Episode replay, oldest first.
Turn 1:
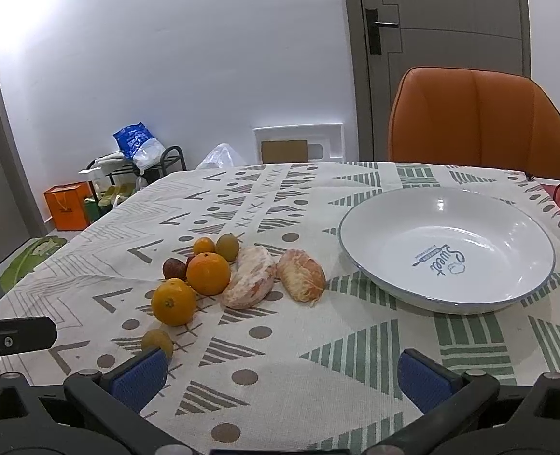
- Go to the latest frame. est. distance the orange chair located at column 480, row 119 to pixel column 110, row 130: 206.9 cm
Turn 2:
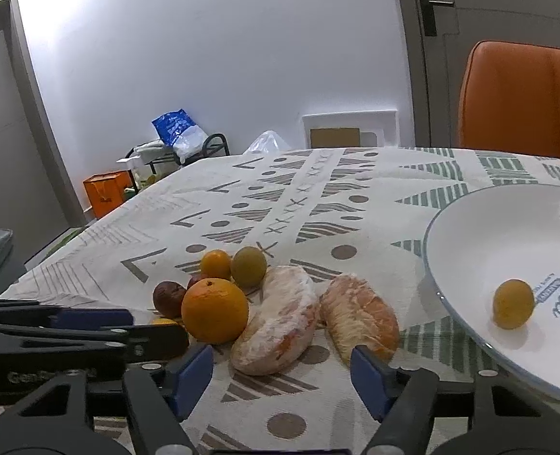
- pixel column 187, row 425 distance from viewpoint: 15.7 cm
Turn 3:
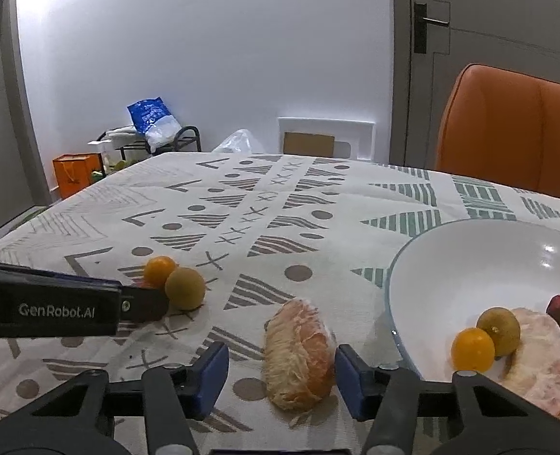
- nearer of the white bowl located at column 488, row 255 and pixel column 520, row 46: The white bowl located at column 488, row 255
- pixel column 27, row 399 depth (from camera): 15.0 cm
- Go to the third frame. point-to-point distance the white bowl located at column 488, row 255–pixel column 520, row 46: 149.1 cm
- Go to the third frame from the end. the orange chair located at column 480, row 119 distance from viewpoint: 73.3 cm
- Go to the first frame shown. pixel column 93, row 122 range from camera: 206.0 cm
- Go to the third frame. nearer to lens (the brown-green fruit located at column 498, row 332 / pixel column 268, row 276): The brown-green fruit located at column 498, row 332
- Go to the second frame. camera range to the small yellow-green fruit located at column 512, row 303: 15.7 cm
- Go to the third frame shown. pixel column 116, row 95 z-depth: 193.9 cm
